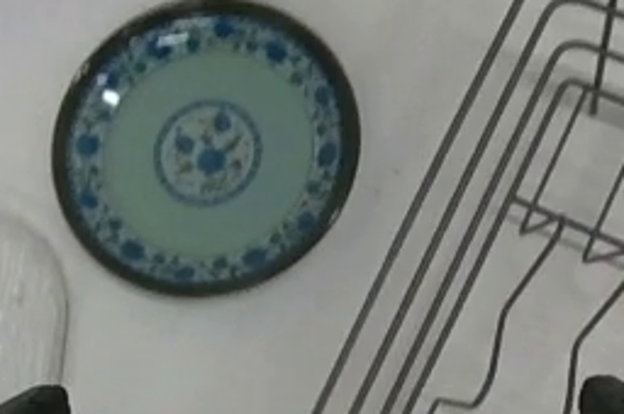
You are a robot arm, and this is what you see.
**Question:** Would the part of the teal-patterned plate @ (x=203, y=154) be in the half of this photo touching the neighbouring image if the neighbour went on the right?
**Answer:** no

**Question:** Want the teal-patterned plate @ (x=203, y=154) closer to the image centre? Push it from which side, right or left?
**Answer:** left

